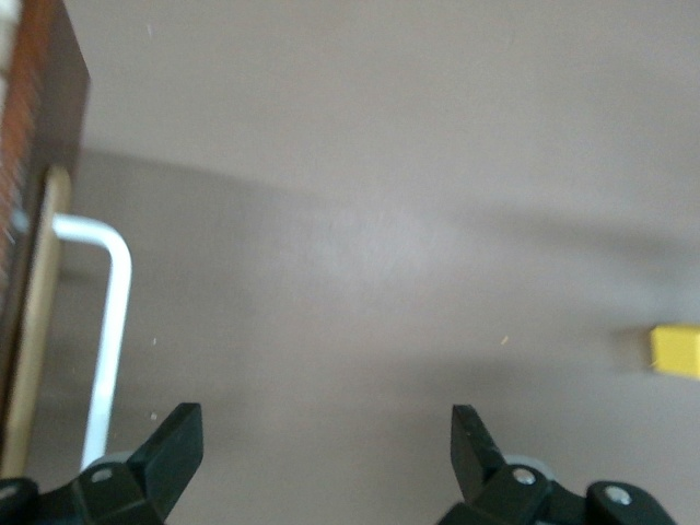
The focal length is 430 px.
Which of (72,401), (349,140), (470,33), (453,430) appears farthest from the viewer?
(470,33)

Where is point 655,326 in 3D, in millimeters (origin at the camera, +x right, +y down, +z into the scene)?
(351, 69, 488)

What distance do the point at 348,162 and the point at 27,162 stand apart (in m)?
0.256

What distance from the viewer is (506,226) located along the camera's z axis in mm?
424

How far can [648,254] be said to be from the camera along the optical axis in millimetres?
488

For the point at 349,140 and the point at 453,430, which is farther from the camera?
the point at 349,140

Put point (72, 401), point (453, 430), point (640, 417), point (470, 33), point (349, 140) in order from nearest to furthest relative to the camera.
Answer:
point (453, 430), point (72, 401), point (349, 140), point (470, 33), point (640, 417)

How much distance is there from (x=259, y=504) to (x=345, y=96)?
0.348 meters

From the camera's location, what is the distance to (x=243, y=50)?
13.62 inches

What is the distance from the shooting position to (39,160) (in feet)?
0.525

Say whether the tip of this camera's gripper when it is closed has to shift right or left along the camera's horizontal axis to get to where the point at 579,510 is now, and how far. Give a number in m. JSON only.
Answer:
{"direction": "right", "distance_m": 0.064}

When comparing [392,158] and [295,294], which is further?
[392,158]

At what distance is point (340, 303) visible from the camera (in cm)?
36.4

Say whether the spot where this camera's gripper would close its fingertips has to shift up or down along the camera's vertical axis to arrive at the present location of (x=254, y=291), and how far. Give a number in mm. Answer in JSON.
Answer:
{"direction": "up", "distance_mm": 43}

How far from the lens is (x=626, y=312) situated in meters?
0.473

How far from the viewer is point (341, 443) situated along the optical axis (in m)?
0.358

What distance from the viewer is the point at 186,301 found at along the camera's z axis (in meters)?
0.324

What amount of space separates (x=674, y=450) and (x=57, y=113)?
2.119 feet

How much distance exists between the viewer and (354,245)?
0.371 m

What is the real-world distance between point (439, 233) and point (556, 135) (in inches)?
7.18

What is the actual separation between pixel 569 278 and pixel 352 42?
321 mm

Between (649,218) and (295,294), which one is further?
(649,218)

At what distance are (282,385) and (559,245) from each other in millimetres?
316

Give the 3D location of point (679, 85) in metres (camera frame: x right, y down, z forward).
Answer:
(0.402, -0.224, 0.518)

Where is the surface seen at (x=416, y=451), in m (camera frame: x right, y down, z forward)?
(0.056, 0.166, 0.380)

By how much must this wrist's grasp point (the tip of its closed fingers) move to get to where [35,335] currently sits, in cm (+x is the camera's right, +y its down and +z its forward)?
(-12.7, -3.3, 1.7)

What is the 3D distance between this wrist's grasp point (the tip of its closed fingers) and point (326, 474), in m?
0.219
